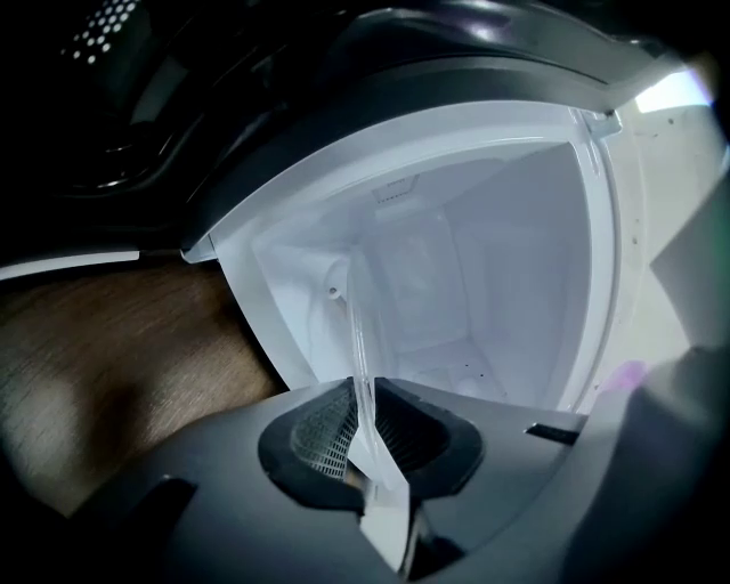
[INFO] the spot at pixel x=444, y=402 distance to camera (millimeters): 70
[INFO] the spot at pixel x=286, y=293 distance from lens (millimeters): 100
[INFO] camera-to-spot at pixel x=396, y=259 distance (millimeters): 331
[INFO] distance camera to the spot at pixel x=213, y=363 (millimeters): 84
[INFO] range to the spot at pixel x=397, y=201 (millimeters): 243
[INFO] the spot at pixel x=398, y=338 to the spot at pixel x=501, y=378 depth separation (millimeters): 164
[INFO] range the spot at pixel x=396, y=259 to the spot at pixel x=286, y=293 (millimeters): 264
